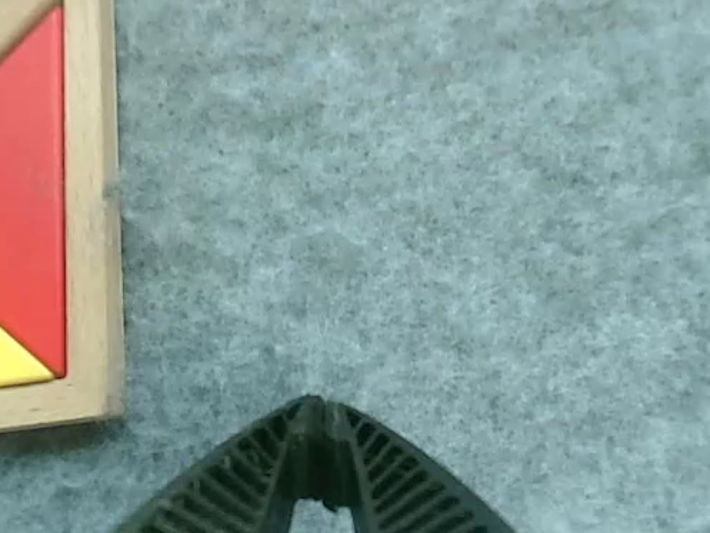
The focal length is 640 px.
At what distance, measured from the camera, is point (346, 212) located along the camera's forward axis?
0.155 meters

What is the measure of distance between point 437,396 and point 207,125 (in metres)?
0.088

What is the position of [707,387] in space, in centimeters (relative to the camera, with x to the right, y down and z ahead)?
(7.7, 2.6, 13.8)

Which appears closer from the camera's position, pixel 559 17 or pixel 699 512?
pixel 699 512

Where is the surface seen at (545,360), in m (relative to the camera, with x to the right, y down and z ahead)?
(0.043, 0.021, 0.143)

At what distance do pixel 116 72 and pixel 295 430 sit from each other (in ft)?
0.366

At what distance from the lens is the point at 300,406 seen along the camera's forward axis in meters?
0.119

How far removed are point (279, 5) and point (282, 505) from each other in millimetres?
129

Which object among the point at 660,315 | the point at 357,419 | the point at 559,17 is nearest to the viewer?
the point at 357,419

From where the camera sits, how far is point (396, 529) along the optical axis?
0.297ft

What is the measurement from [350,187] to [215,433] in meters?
0.065

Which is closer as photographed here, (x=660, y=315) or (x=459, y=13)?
(x=660, y=315)

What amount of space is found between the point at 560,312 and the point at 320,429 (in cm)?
6.4

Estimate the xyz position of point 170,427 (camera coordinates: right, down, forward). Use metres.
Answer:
(-0.041, 0.036, 0.144)

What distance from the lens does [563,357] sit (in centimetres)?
14.3

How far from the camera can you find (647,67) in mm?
160

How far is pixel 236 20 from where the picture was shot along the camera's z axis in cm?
17.4

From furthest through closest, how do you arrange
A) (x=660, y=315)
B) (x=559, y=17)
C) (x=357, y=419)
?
(x=559, y=17) → (x=660, y=315) → (x=357, y=419)

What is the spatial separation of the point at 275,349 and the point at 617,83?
0.345 ft

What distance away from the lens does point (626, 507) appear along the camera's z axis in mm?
133

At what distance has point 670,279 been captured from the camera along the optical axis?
0.476ft

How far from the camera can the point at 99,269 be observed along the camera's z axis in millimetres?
148
